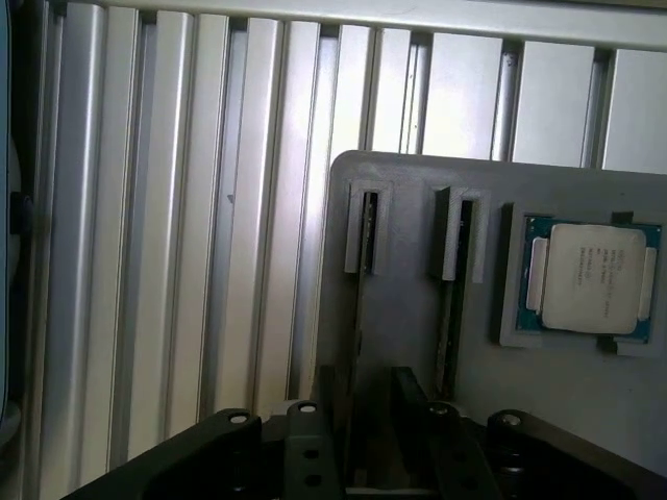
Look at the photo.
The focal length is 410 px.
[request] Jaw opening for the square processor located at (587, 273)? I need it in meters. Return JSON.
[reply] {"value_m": 0.052}
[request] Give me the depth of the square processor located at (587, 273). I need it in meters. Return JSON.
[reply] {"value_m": 0.159}
